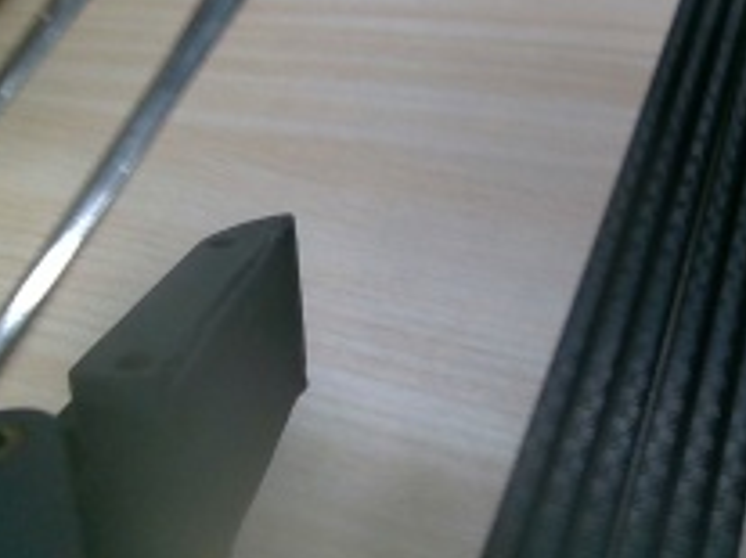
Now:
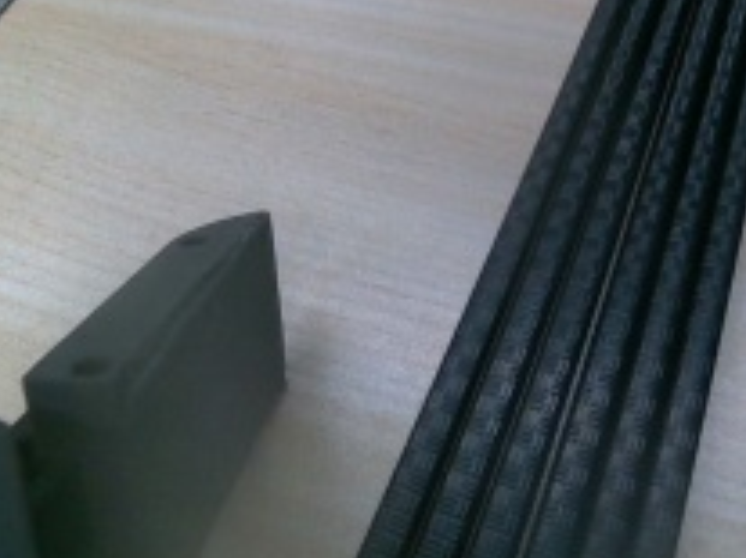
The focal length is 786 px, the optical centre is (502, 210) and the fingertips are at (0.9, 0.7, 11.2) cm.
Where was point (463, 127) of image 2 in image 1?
[538, 208]
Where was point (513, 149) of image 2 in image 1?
[581, 224]
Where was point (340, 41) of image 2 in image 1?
[429, 137]
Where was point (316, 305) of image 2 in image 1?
[426, 366]
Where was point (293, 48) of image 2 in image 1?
[390, 146]
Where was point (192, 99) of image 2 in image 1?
[313, 196]
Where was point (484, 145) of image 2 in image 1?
[557, 222]
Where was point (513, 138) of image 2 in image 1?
[581, 214]
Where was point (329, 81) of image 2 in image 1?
[423, 173]
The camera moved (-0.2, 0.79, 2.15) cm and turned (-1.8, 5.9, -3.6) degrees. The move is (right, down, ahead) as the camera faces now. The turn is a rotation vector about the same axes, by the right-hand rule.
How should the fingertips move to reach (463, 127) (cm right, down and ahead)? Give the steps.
Match in image 1: (538, 208)
Lens distortion: small
Corrected for the turn = (538, 208) rotated by (1.8, -5.9, 3.6) degrees = (458, 183)
Disparity in y = 183 - 127 = 56 px
Pixels from centre = 183 - 210 = -27 px
Depth = (focal length * move down - pixels from centre * move ahead) / disparity = (786 * 0.79 - (-27) * 2.15) / 56 = (620.94 - (-58.05)) / 56 = 678.99 / 56 = 12.1 cm
Right of the camera = (x - centre x) * depth / focal length = (463 - 502) * 12.1 / 786 = -0.6 cm
Down from the camera = (y - centre y) * depth / focal length = (127 - 210) * 12.1 / 786 = -1.3 cm
Offset = (right, down, depth) - fingertips = (-0.6, -1.3, 12.1) - (0.9, 0.7, 11.2) = (-1.5, -2.0, 0.9) cm
Would the fingertips close on that exact spot? maybe
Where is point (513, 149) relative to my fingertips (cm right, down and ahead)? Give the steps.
Match in image 1: (581, 224)
Lens distortion: small
Corrected for the turn = (581, 224) rotated by (1.8, -5.9, 3.6) degrees = (500, 202)
Disparity in y = 202 - 149 = 53 px
Pixels from centre = 202 - 210 = -8 px
Depth = (focal length * move down - pixels from centre * move ahead) / disparity = (786 * 0.79 - (-8) * 2.15) / 53 = (620.94 - (-17.2)) / 53 = 638.14 / 53 = 12.0 cm
Right of the camera = (x - centre x) * depth / focal length = (513 - 502) * 12.0 / 786 = 0.2 cm
Down from the camera = (y - centre y) * depth / focal length = (149 - 210) * 12.0 / 786 = -0.9 cm
Offset = (right, down, depth) - fingertips = (0.2, -0.9, 12.0) - (0.9, 0.7, 11.2) = (-0.7, -1.6, 0.8) cm
Would the fingertips close on that exact spot? maybe
